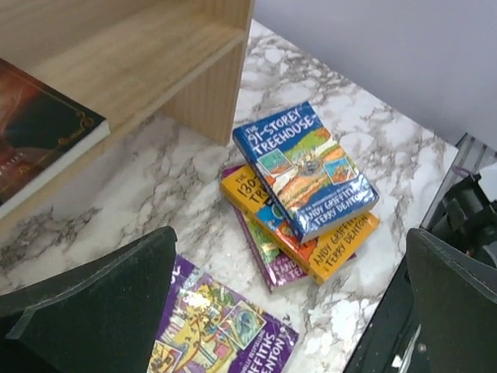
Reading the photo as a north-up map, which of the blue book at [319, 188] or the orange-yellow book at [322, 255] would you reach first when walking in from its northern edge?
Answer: The blue book
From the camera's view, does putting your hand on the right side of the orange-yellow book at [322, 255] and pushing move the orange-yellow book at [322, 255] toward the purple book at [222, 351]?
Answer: Yes
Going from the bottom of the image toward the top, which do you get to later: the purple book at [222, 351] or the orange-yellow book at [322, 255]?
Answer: The orange-yellow book
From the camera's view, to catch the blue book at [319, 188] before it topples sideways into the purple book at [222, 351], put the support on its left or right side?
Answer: Left
